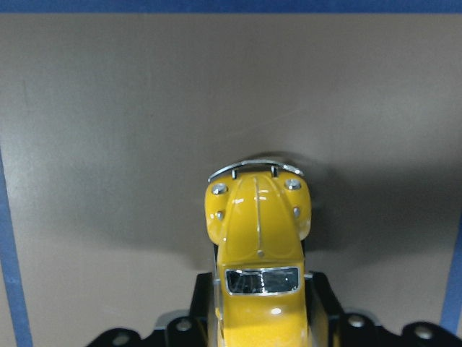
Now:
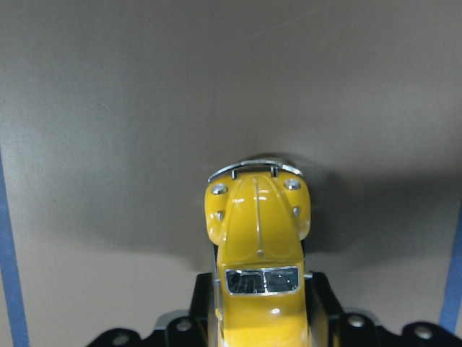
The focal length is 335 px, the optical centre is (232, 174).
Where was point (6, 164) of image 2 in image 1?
[19, 243]
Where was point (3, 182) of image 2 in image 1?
[16, 259]
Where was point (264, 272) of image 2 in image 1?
moved
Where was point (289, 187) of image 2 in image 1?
moved
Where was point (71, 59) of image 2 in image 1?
[78, 150]
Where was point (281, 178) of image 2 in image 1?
moved
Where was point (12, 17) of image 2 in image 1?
[22, 113]
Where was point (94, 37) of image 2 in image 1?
[100, 130]
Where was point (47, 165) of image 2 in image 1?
[57, 243]
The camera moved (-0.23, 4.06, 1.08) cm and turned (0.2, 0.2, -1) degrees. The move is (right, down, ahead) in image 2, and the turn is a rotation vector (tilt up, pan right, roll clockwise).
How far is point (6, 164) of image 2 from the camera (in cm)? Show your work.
In image 1: (19, 243)
Lens distortion: small
Corrected for the turn = (19, 243) rotated by (-0.2, -0.2, 1) degrees = (16, 241)
Shift in y = 241 - 164 = 77 px
Pixels from centre = 241 - 174 = 67 px
Depth = (focal length * move down - pixels from centre * move ahead) / shift = (335 * 4.06 - 67 * 1.08) / 77 = (1360.1 - 72.36) / 77 = 1287.74 / 77 = 16.7 cm
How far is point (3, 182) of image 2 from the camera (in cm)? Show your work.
In image 1: (16, 259)
Lens distortion: small
Corrected for the turn = (16, 259) rotated by (-0.2, -0.2, 1) degrees = (13, 257)
Shift in y = 257 - 182 = 75 px
Pixels from centre = 257 - 174 = 83 px
Depth = (focal length * move down - pixels from centre * move ahead) / shift = (335 * 4.06 - 83 * 1.08) / 75 = (1360.1 - 89.64) / 75 = 1270.46 / 75 = 16.9 cm
